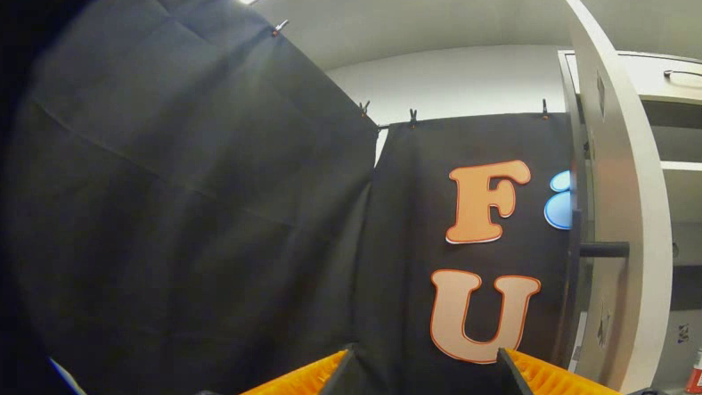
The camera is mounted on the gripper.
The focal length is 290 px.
please estimate depth for the spot at pixel [238, 145]
[A] 166.8 inches [B] 88.9 inches [C] 25.3 inches [D] 47.4 inches
-> [C] 25.3 inches
Please tell me the depth of the spot at pixel [524, 239] as seen from the camera.
[A] 117.6 inches [B] 58.7 inches [C] 29.3 inches [D] 235.7 inches
-> [C] 29.3 inches
In this photo, does the spot at pixel [356, 345] lie less than 80 inches from the point the shot was taken from?
[A] No [B] Yes
-> [B] Yes
What's the spatial distance between the spot at pixel [238, 145] and the spot at pixel [508, 169]?
[A] 33.0 inches [B] 66.3 inches [C] 16.4 inches
-> [A] 33.0 inches
